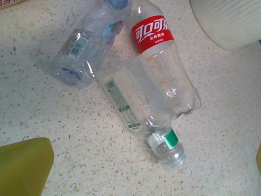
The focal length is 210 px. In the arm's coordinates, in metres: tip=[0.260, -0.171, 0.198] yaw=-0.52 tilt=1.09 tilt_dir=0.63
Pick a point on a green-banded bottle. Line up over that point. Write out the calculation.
Green-banded bottle: pixel (135, 98)
Going straight down, the gripper lands at: (52, 165)
Error right in the image: about 0.070 m
Error up in the image: about 0.078 m
Image right, in the arm's axes = (cos(yaw), sin(yaw)) = (cos(-0.52), sin(-0.52)) = (0.868, -0.497)
Image up, in the arm's axes = (-sin(yaw), cos(yaw)) = (0.497, 0.868)
Move = error right * image right + error up * image up = 0.070 * (0.868, -0.497) + 0.078 * (0.497, 0.868) = (0.100, 0.033) m
Goal = tip + move = (0.260, -0.171) + (0.100, 0.033) = (0.360, -0.138) m
Length of the move = sqrt(0.100^2 + 0.033^2) = 0.105 m
Lined up before moving (within 0.02 m)? 0.105 >= 0.02, so no
